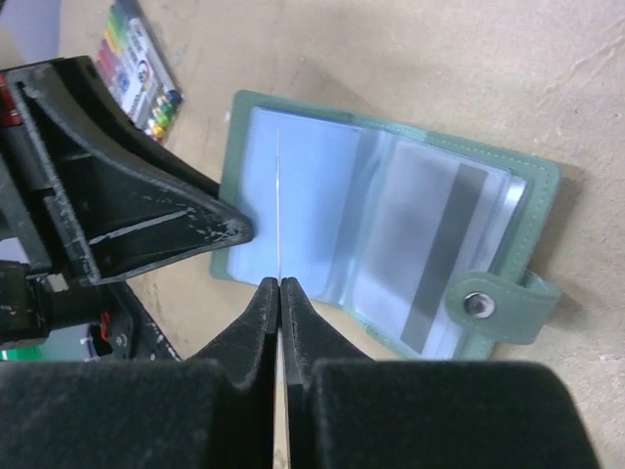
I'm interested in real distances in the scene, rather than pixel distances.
<question>Length of the straight line joining the spot at pixel x=479, y=91 and the spot at pixel x=577, y=352? Roughly is fine.</question>
<answer>108 mm</answer>
<question>Which is the far one, the spot at pixel x=577, y=352 or the spot at pixel x=277, y=170?</question>
<answer>the spot at pixel x=277, y=170</answer>
<question>How long would a straight line from the spot at pixel x=277, y=170 to the spot at pixel x=217, y=39 be? Roughly is fine.</question>
<answer>145 mm</answer>
<question>the spot at pixel x=573, y=327 further than 240 mm from cam</question>
<answer>no</answer>
<question>How far away from the viewer does the spot at pixel x=231, y=185 sit? Roughly is fine.</question>
<answer>216 mm</answer>
<question>What depth would a depth sensor at the camera report for the spot at pixel x=479, y=91? Roughly is fine.</question>
<answer>178 mm</answer>
<question>What distance is the spot at pixel x=217, y=39 from the camera at? Roughly is fine.</question>
<answer>297 mm</answer>
<question>Along the viewing direction, how far away is the spot at pixel x=30, y=60? Roughly is fine.</question>
<answer>561 mm</answer>
